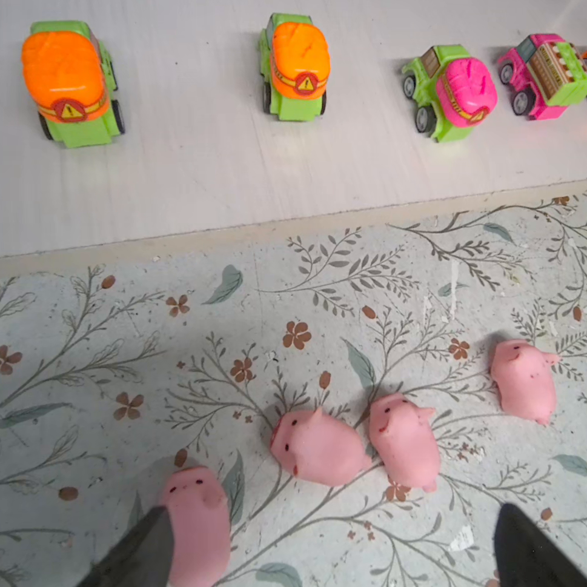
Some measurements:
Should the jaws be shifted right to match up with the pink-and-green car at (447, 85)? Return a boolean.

true

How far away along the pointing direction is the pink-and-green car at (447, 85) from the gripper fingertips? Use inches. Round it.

roughly 6 inches

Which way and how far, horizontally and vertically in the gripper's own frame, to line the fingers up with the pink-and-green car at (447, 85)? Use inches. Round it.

2 inches to the right, 3 inches up

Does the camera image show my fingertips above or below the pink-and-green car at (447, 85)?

below

